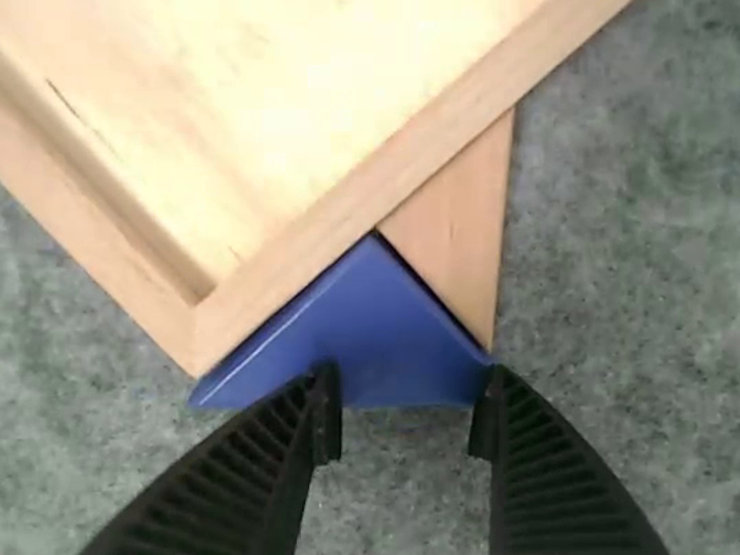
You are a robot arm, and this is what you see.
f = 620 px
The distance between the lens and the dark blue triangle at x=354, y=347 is 12.0 cm.
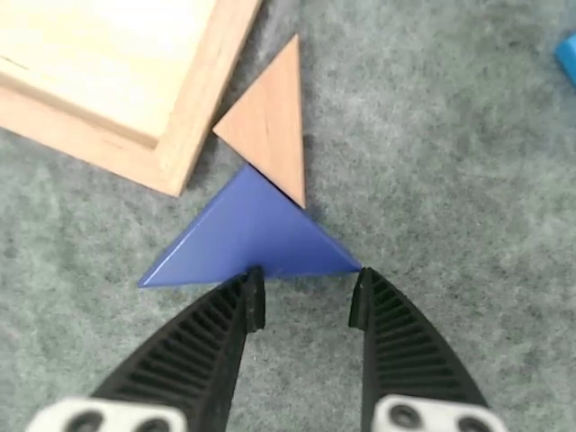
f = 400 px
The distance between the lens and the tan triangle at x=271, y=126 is 11.2 cm.
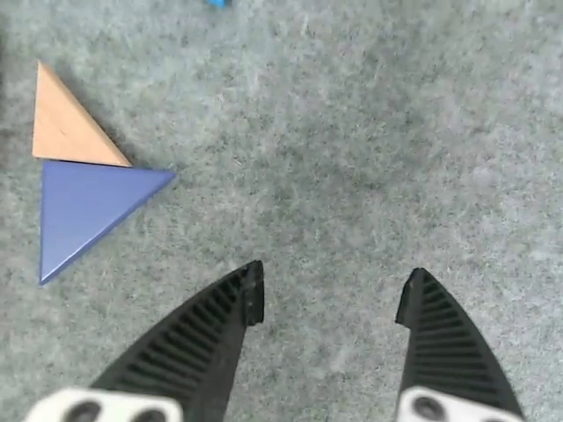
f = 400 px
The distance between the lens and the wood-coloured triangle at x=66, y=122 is 14.6 cm.
